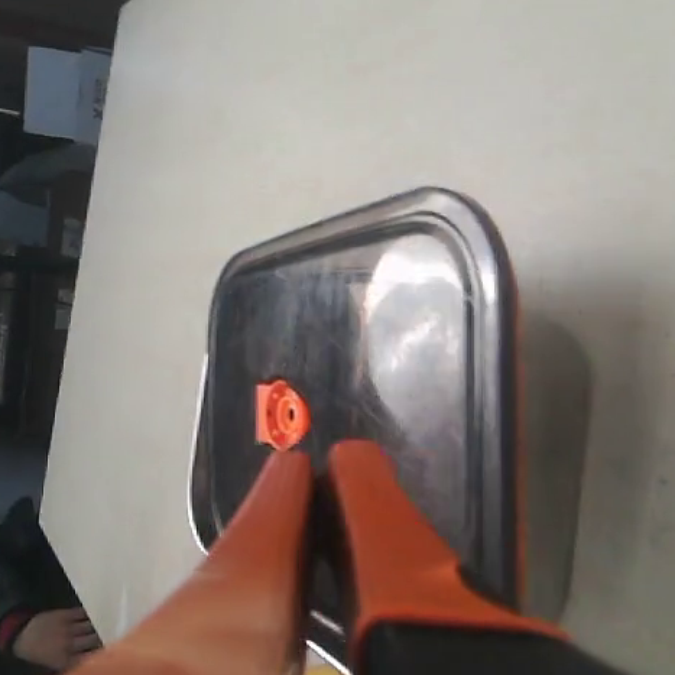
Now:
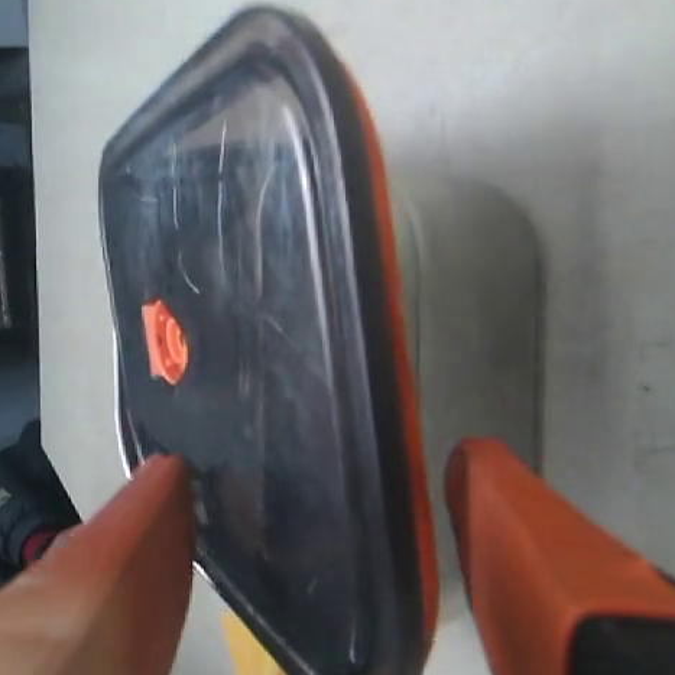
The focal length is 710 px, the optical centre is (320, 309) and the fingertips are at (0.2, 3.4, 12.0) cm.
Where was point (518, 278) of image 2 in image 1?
[572, 391]
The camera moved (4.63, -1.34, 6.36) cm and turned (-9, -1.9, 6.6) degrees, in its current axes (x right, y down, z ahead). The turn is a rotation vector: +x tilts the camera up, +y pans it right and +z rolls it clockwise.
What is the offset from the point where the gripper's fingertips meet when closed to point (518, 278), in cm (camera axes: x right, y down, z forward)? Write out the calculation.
Match in image 1: (572, 391)
Lens distortion: small
With the camera's turn undone = (572, 391) rotated by (9, 1.9, -6.6) degrees = (600, 249)
Parallax in x = 600 - 518 = 82 px
Pixels from centre = 600 - 320 = 280 px
Depth = (focal length * move right - pixels from centre * move ahead) / parallax = (710 * 4.63 - 280 * 6.36) / 82 = (3287.3 - 1780.8) / 82 = 1506.5 / 82 = 18.4 cm
Right of the camera = (x - centre x) * depth / focal length = (518 - 320) * 18.4 / 710 = 5.1 cm
Down from the camera = (y - centre y) * depth / focal length = (278 - 309) * 18.4 / 710 = -0.8 cm
From the fingertips = (right, down, depth) - fingertips = (5.1, -0.8, 18.4) - (0.2, 3.4, 12.0) = (4.9, -4.2, 6.4) cm
Is that point where the fingertips would close? no
